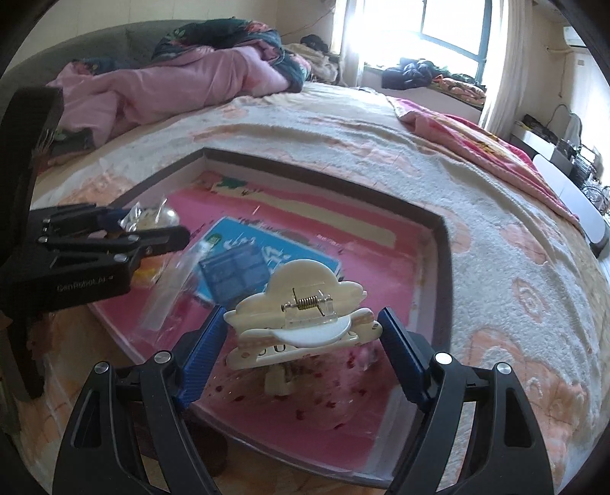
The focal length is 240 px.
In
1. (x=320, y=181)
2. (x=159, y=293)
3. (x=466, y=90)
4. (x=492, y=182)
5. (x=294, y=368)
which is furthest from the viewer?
(x=466, y=90)

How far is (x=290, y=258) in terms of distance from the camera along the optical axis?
0.19m

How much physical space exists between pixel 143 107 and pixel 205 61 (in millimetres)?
260

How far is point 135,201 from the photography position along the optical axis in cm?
20.5

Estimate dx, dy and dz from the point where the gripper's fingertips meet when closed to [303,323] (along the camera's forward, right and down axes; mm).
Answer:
(-41, -1, -8)

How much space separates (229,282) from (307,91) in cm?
116.1

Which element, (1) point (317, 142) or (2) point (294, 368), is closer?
(2) point (294, 368)

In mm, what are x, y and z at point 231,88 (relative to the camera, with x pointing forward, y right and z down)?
(638, -244, -556)

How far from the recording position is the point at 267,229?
0.21m

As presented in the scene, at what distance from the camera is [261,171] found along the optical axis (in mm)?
262

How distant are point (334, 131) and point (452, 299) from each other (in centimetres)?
43.8

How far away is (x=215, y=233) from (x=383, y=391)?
7.29 inches

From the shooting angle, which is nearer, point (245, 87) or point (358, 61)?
point (245, 87)

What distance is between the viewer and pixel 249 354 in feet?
0.30

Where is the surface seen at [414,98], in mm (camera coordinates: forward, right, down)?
(1900, 1190, -1619)

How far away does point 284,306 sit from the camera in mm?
92

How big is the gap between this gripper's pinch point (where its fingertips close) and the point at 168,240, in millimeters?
96

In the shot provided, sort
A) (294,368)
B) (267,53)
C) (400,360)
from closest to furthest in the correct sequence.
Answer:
(400,360) < (294,368) < (267,53)

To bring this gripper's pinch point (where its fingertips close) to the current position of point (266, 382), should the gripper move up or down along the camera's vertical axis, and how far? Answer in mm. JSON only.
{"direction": "down", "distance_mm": 31}

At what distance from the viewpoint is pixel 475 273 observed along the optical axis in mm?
201

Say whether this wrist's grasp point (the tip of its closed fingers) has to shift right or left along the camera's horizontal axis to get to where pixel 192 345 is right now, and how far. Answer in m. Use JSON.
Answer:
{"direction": "left", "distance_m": 0.043}

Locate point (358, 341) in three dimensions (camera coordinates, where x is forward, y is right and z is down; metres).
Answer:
(0.099, 0.025, 0.042)

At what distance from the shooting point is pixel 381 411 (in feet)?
0.37

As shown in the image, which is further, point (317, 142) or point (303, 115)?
point (303, 115)

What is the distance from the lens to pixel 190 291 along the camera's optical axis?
0.16 meters

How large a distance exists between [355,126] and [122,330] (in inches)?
22.23

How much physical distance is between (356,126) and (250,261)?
476 mm
